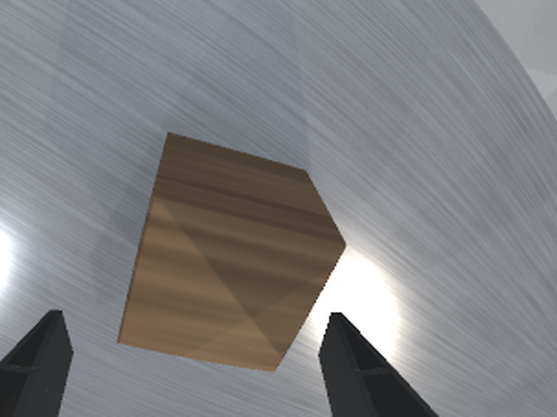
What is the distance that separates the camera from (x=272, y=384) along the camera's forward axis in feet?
0.453

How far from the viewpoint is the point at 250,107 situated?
91mm

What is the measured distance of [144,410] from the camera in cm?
13.7

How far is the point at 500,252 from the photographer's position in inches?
4.97

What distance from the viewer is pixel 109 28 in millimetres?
77

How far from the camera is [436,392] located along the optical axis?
160mm

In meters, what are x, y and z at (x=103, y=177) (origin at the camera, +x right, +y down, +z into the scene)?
(-0.041, -0.008, 0.093)

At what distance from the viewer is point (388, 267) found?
4.72 inches

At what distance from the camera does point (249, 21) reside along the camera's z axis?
82mm

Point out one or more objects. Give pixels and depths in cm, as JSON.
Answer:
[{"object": "block", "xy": [228, 258], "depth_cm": 6.8}]
